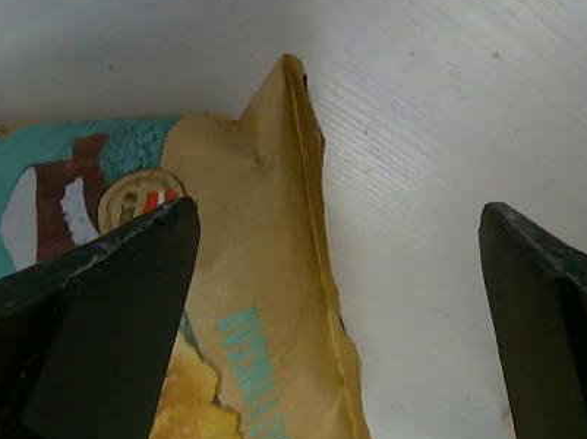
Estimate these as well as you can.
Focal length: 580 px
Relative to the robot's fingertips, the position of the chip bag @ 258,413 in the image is lower.
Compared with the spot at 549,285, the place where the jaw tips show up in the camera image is higher.
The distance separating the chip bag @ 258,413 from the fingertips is 0.102 metres.
